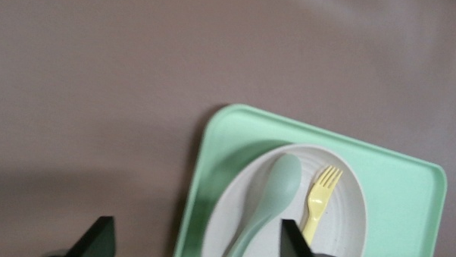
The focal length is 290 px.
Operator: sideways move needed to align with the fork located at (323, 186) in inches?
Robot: Just about 4.8 in to the right.
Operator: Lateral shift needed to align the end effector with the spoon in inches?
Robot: Maybe 2.8 in to the right.
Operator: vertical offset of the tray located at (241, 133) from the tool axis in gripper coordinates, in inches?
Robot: It's 1.8 in up in the gripper's frame.
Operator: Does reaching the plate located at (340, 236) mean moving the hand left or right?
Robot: The answer is right.
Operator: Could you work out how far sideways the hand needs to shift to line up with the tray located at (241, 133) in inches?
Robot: About 1.3 in to the right.
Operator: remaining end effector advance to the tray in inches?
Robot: About 4.7 in.
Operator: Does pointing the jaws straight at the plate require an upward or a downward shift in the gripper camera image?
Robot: Direction: down.
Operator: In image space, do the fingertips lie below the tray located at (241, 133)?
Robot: Yes.
